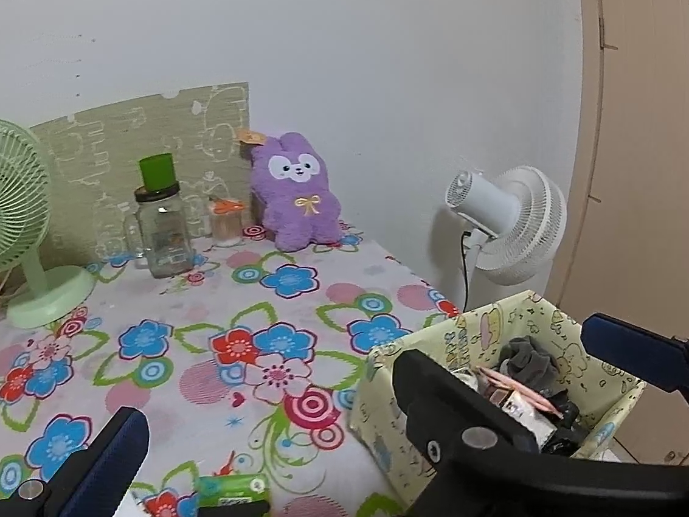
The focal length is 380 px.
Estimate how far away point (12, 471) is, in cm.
26.8
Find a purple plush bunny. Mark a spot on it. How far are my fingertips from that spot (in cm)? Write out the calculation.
Where the fingertips would meet: at (300, 401), depth ≈ 13.1 cm
Purple plush bunny: at (298, 195), depth ≈ 60.7 cm
Forward = object depth − fingertip depth = 60.7 − 13.1 = 47.6 cm
Right of the fingertips ≈ -0.5 cm
Down from the fingertips ≈ -21.5 cm
Straight-line distance = √(forward² + right² + down²) = √(47.6² + (-0.5)² + (-21.5)²) = 52.2 cm
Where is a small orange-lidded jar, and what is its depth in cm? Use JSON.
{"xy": [226, 222], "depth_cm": 63.3}
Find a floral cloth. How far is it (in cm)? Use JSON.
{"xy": [176, 342], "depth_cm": 43.8}
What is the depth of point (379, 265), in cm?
57.5
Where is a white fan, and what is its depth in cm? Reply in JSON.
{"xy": [511, 219], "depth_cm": 72.3}
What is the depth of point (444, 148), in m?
0.81
